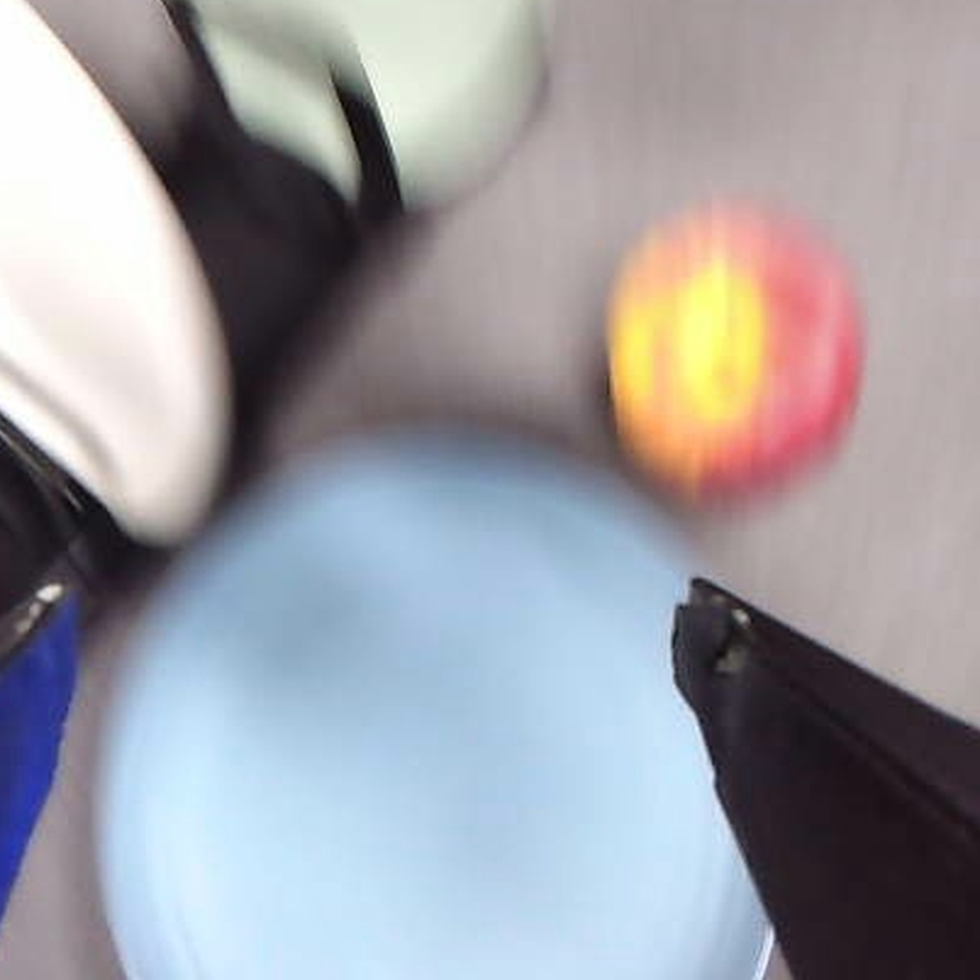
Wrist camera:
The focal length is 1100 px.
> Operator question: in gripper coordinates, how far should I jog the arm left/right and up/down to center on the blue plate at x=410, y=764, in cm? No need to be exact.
1cm to the right, then 14cm down
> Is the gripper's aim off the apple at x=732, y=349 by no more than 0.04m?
no
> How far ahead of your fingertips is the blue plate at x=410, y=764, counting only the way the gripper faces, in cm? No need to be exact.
15cm
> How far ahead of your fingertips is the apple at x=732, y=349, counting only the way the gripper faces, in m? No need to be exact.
0.15m
